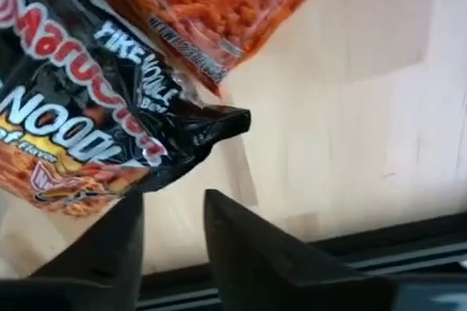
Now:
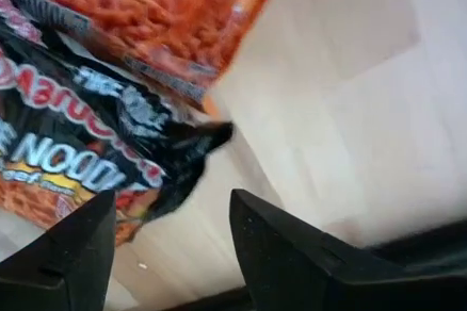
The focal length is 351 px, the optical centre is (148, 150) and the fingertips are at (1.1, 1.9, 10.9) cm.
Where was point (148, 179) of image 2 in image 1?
[147, 157]
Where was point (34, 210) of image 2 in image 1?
[5, 172]
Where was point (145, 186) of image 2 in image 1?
[142, 164]
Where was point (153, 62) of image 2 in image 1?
[183, 30]
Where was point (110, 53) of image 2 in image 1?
[133, 10]
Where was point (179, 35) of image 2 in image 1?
[220, 6]
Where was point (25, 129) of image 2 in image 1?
[16, 80]
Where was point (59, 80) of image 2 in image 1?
[69, 29]
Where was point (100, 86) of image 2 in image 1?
[122, 48]
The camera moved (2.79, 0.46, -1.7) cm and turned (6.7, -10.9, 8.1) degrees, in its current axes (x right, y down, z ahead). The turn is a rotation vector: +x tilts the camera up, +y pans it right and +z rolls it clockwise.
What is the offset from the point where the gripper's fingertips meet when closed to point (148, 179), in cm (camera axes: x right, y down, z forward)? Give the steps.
In image 1: (147, 157)
Lens distortion: small
Corrected for the turn = (147, 157) rotated by (-6.7, 10.9, -8.1) degrees = (219, 194)
Parallax in x = 219 - 148 = 71 px
Pixels from centre = 219 - 148 = 71 px
Depth = (focal length * move right - pixels from centre * move ahead) / parallax = (351 * 2.79 - 71 * (-1.7)) / 71 = (979.29 - (-120.7)) / 71 = 1099.99 / 71 = 15.5 cm
Right of the camera = (x - centre x) * depth / focal length = (148 - 148) * 15.5 / 351 = 0.0 cm
Down from the camera = (y - centre y) * depth / focal length = (179 - 150) * 15.5 / 351 = 1.3 cm
From the fingertips = (right, down, depth) - fingertips = (0.0, 1.3, 15.5) - (1.1, 1.9, 10.9) = (-1.1, -0.6, 4.6) cm
Between the fingers? no
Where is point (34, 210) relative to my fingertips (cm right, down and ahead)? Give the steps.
In image 1: (5, 172)
Lens distortion: small
Corrected for the turn = (5, 172) rotated by (-6.7, 10.9, -8.1) degrees = (83, 226)
Parallax in x = 83 - 34 = 49 px
Pixels from centre = 83 - 148 = -65 px
Depth = (focal length * move right - pixels from centre * move ahead) / parallax = (351 * 2.79 - (-65) * (-1.7)) / 49 = (979.29 - 110.5) / 49 = 868.79 / 49 = 17.7 cm
Right of the camera = (x - centre x) * depth / focal length = (34 - 148) * 17.7 / 351 = -5.7 cm
Down from the camera = (y - centre y) * depth / focal length = (210 - 150) * 17.7 / 351 = 3.0 cm
From the fingertips = (right, down, depth) - fingertips = (-5.7, 3.0, 17.7) - (1.1, 1.9, 10.9) = (-6.8, 1.1, 6.8) cm
Between the fingers? no
